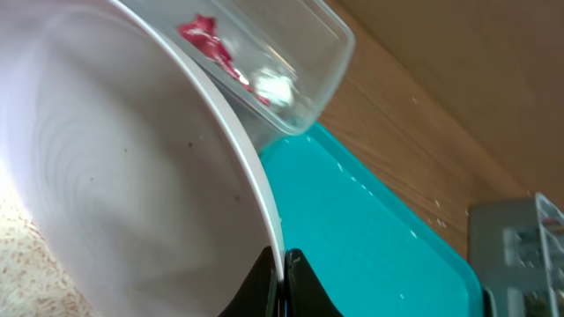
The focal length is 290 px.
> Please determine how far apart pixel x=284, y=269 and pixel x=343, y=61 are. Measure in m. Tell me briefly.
Somewhere around 0.279 metres.
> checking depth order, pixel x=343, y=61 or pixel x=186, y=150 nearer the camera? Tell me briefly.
Pixel x=186, y=150.
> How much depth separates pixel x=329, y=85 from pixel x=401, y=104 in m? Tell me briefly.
Looks like 0.256 metres.
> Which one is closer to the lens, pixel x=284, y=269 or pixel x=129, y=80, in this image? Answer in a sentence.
Pixel x=284, y=269 is closer.
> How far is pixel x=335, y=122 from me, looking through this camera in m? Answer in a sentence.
It's about 0.428 metres away.
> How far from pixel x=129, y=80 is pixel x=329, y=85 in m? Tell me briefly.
Estimated: 0.213 metres.
